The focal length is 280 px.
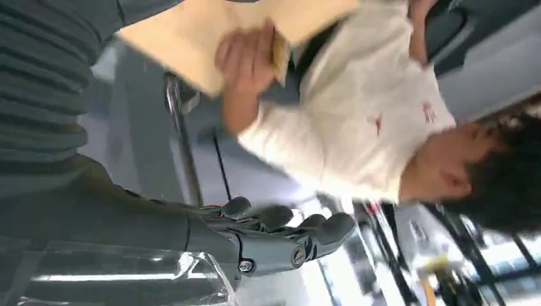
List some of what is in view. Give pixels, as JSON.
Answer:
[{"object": "small yellowish card", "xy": [281, 51]}]

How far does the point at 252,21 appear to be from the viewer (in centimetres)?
50.2
